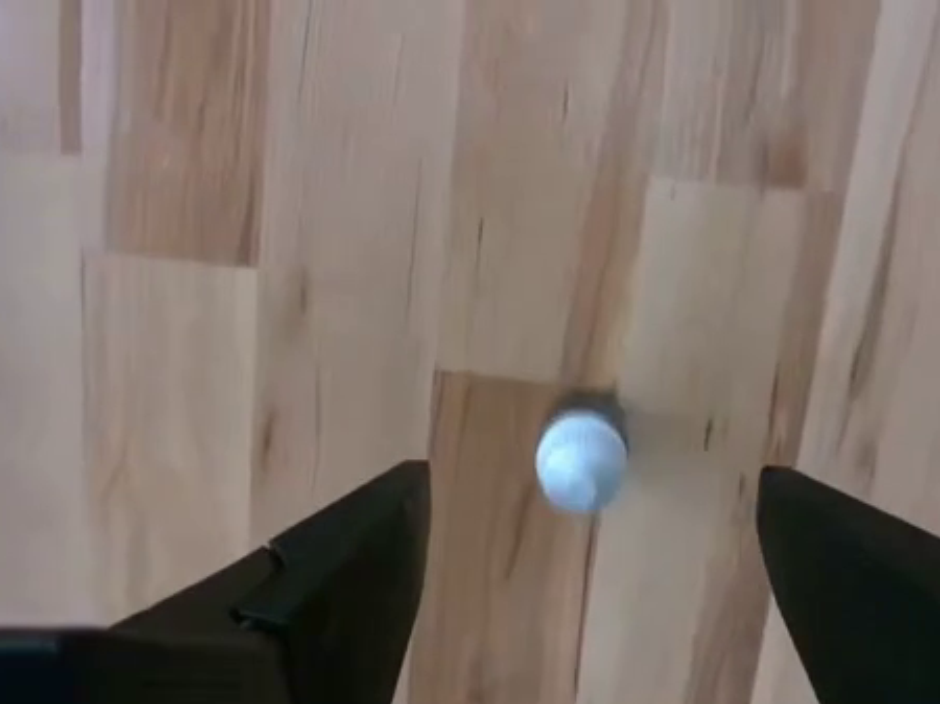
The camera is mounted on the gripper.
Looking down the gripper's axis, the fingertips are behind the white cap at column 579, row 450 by 1.7 centimeters.
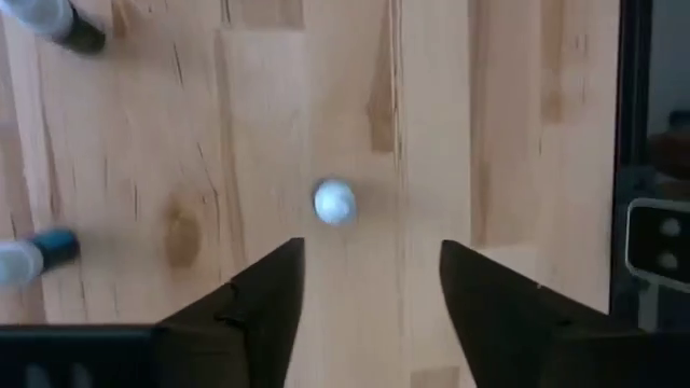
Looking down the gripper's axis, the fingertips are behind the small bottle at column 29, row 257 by 2.5 centimeters.
